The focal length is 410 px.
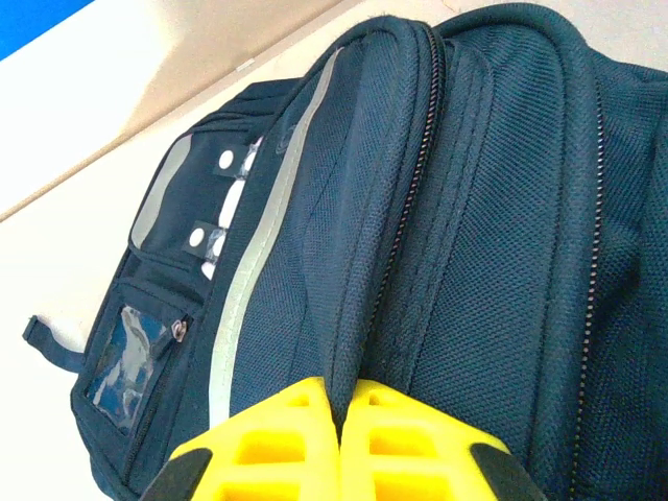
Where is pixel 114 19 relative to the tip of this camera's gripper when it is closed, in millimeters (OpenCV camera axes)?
(-219, -260, 306)

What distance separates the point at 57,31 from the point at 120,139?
0.141m

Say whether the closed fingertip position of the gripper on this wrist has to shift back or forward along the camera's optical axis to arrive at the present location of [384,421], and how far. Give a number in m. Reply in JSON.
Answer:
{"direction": "back", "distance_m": 0.022}

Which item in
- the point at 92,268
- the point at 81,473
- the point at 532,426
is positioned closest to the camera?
the point at 532,426

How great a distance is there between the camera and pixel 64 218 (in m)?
0.481

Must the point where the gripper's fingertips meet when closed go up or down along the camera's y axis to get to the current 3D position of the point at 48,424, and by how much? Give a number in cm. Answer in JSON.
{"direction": "down", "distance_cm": 13.7}

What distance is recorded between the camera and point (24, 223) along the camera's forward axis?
494mm

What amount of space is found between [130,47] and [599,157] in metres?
0.480

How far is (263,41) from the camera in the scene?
499 mm

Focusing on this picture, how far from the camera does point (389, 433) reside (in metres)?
0.071

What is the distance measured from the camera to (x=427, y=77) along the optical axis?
0.291 ft

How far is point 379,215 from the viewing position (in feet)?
0.274

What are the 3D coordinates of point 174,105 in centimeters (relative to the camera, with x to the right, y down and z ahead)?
(-19.9, -17.7, 50.7)

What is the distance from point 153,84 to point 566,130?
1.628 ft

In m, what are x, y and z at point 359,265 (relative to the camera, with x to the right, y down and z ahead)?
(0.005, 0.004, 0.082)

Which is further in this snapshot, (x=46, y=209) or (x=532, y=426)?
(x=46, y=209)

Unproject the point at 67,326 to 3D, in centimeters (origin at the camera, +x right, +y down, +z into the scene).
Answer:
(-28.2, 8.2, 42.9)

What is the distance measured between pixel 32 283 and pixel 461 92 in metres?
0.526

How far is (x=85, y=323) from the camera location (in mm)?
425

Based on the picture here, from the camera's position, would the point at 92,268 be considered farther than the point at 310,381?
Yes

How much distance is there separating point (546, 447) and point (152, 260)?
0.319 meters

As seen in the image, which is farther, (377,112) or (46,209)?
(46,209)

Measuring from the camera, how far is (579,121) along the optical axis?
82mm

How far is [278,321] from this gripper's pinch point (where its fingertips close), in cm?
3.6

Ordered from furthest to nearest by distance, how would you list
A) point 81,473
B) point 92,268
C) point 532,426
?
point 92,268, point 81,473, point 532,426

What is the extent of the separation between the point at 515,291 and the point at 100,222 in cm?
48.9

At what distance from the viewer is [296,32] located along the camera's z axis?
0.497 metres
